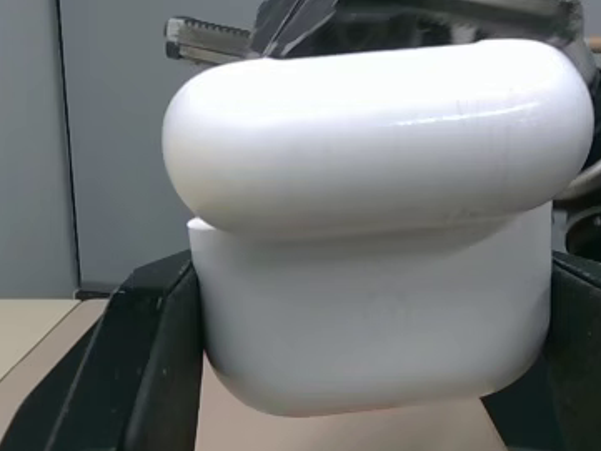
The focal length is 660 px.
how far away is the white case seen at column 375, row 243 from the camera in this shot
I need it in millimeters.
87 mm
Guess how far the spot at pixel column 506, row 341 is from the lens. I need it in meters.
0.090 m
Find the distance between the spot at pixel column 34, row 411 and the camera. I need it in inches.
2.6 in
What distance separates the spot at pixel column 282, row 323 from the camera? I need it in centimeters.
8.9 cm
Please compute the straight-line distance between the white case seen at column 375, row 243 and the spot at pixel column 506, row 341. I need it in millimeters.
23 mm
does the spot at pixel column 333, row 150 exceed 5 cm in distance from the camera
yes
